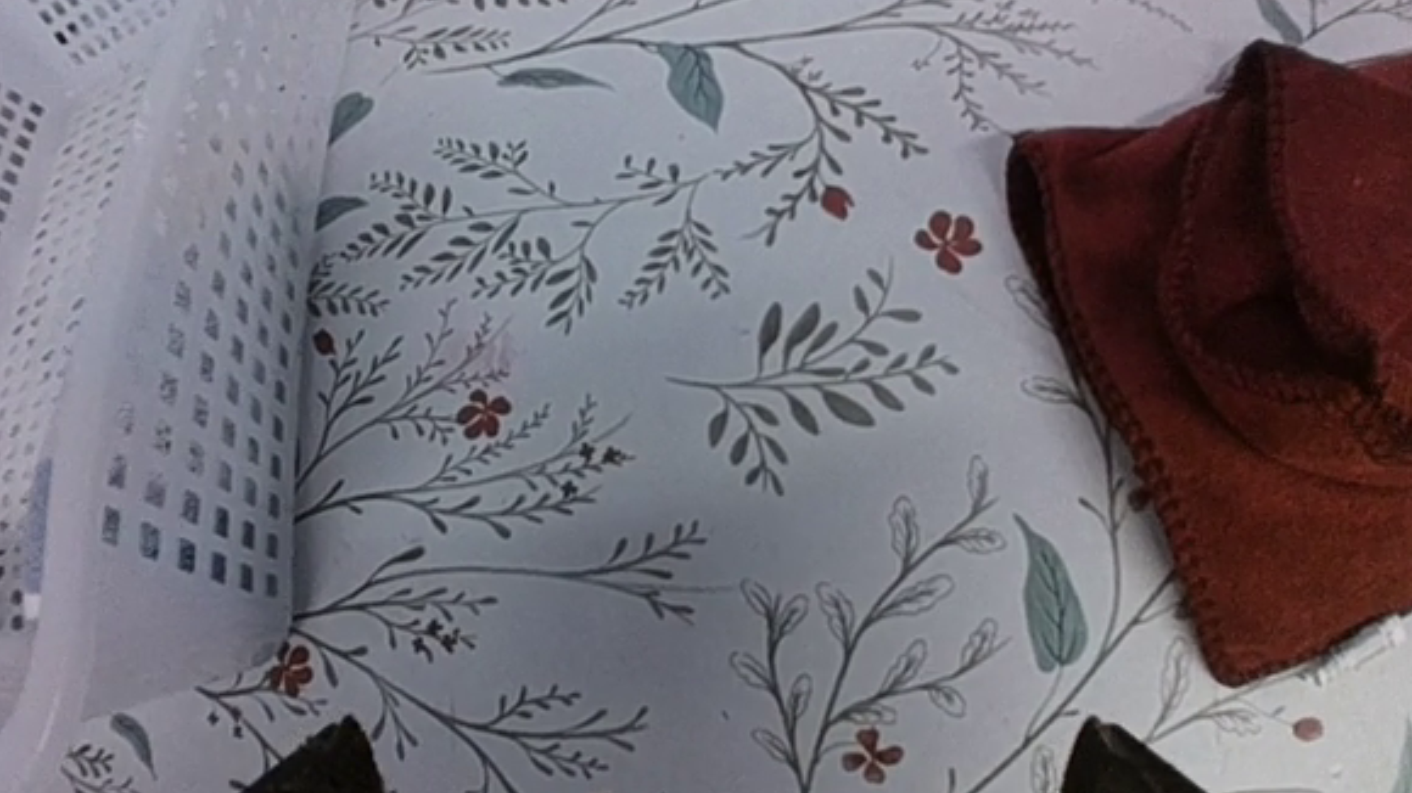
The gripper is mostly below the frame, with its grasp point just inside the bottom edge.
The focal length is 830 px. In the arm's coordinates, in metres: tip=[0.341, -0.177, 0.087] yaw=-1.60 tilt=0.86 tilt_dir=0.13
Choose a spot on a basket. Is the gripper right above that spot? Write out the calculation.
Basket: pixel (149, 13)
Spot straight below the gripper: (788, 742)
Gap right in the image ≈ -0.280 m
Gap up in the image ≈ 0.280 m
Image right, in the arm's axes = (cos(yaw), sin(yaw)) = (cos(-1.60), sin(-1.60)) = (-0.029, -1.000)
Image up, in the arm's axes = (-sin(yaw), cos(yaw)) = (1.000, -0.029)
Move = gap right × image right + gap up × image up = -0.280 × (-0.029, -1.000) + 0.280 × (1.000, -0.029) = (0.288, 0.272) m
Target = tip + move = (0.341, -0.177) + (0.288, 0.272) = (0.629, 0.095) m
Length of the move = √(0.288² + 0.272²) = 0.396 m
Lined up (within 0.02 m)? 0.396 ≥ 0.02, so no
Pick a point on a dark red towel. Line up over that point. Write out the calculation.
Dark red towel: pixel (1269, 268)
Spot straight below the gripper: (788, 742)
Gap right in the image ≈ 0.117 m
Gap up in the image ≈ 0.092 m
Image right, in the arm's axes = (cos(yaw), sin(yaw)) = (cos(-1.60), sin(-1.60)) = (-0.029, -1.000)
Image up, in the arm's axes = (-sin(yaw), cos(yaw)) = (1.000, -0.029)
Move = gap right × image right + gap up × image up = 0.117 × (-0.029, -1.000) + 0.092 × (1.000, -0.029) = (0.089, -0.120) m
Target = tip + move = (0.341, -0.177) + (0.089, -0.120) = (0.430, -0.297) m
Length of the move = √(0.089² + (-0.120)²) = 0.149 m
Lined up already (within 0.02 m)? 0.149 ≥ 0.02, so no
